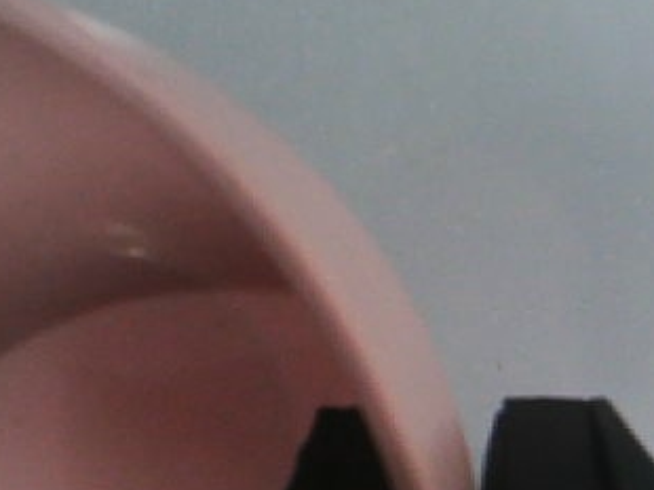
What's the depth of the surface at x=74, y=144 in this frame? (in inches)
5.9in
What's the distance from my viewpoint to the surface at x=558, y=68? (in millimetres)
222mm
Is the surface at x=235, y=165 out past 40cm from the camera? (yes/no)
no
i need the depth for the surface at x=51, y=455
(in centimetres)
16.8cm
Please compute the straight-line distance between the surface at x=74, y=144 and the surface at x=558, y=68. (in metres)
0.114m
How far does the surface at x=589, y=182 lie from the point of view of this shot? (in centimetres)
22.0cm
